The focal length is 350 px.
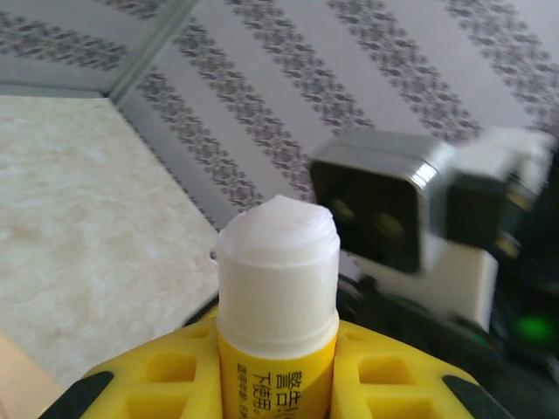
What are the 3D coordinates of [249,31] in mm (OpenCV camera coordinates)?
(-47, -349, 660)

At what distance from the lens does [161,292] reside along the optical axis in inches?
20.28

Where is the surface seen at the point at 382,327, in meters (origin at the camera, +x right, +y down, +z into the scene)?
(0.042, 0.045, 0.133)

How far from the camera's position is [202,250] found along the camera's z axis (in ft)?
2.14

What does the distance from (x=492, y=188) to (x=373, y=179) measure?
3.4 centimetres

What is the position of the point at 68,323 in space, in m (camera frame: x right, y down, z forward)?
(-0.233, 0.126, 0.387)

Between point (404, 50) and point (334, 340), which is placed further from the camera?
point (404, 50)

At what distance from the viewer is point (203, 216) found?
725 mm

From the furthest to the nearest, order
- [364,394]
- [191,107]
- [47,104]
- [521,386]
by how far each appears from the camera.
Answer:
[191,107], [47,104], [521,386], [364,394]

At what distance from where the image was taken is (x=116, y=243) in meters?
0.51

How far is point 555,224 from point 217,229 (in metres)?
0.70

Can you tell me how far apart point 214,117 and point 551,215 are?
66.6cm

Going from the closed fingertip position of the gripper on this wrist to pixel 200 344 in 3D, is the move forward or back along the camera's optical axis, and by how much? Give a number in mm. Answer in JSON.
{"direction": "back", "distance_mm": 18}

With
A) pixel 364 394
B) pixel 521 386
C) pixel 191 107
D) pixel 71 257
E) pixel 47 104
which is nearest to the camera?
pixel 364 394

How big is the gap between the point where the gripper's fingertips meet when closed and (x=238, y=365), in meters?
0.03

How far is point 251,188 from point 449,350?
0.65 m

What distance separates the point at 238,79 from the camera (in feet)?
2.27

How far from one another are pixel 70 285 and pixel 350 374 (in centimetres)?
44.1

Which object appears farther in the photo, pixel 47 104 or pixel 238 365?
pixel 47 104

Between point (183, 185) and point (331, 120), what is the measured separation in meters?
0.36

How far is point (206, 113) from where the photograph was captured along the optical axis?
0.73 meters

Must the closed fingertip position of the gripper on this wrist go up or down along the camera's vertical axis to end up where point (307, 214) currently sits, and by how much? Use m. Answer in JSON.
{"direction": "up", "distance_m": 0.034}

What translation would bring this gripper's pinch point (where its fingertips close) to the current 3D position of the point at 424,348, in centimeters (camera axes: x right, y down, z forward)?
(5.2, 1.4, 2.7)

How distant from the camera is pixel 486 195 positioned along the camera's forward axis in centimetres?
9.9

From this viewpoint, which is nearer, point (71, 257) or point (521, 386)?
point (521, 386)

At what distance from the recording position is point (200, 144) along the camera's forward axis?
0.75 metres

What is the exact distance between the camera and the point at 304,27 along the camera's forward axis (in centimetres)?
63.1
